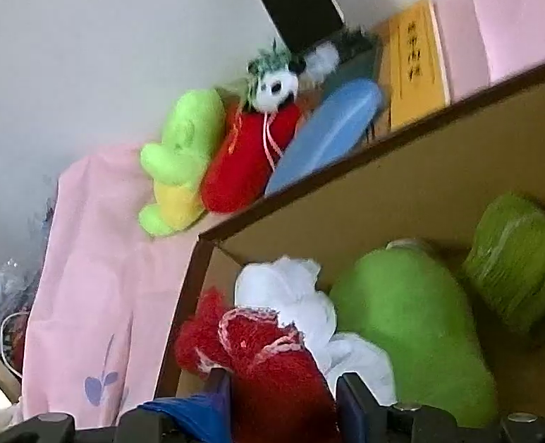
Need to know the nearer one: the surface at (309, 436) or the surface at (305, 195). The surface at (309, 436).
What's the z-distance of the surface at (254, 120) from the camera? 51.8 cm.
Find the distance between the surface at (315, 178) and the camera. 27.4 cm.
